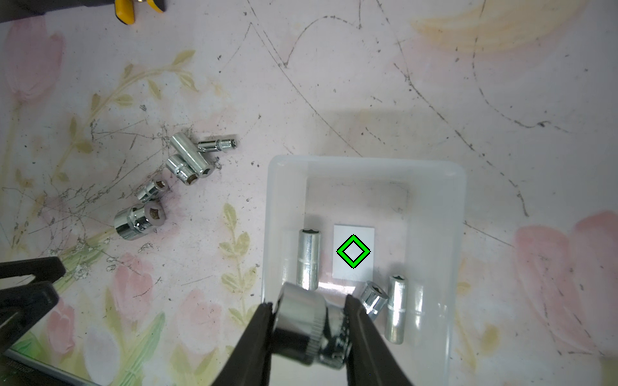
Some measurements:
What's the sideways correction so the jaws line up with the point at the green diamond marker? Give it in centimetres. right: 4.2 cm
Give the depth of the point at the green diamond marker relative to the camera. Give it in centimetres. approx. 19.4 cm
